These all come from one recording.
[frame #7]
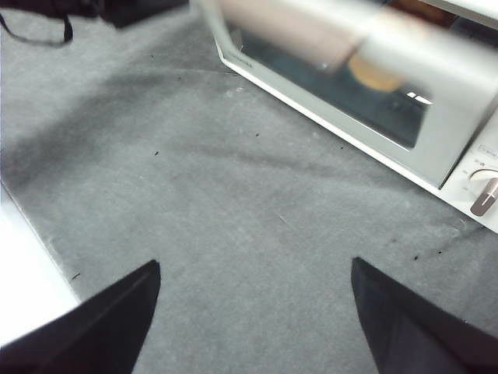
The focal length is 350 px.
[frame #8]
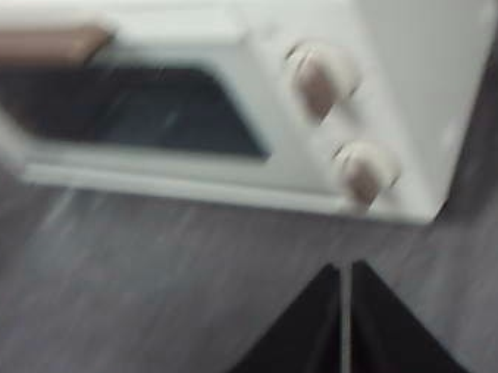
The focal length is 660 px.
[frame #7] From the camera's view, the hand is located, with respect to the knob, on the left.
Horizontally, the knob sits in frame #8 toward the right.
